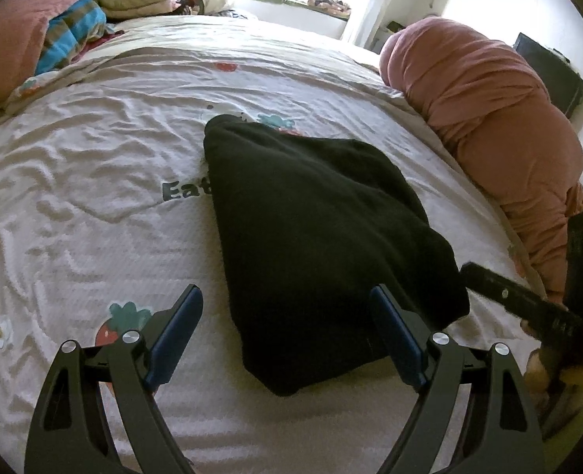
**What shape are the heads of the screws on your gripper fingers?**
Round

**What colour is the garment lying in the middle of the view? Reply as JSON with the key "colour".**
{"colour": "black"}

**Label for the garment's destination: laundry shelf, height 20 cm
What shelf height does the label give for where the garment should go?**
The label gives a shelf height of 20 cm.

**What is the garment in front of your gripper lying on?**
A printed sheet on a bed

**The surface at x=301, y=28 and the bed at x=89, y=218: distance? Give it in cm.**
289.0

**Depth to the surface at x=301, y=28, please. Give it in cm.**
193.7

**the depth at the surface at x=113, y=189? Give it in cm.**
19.0

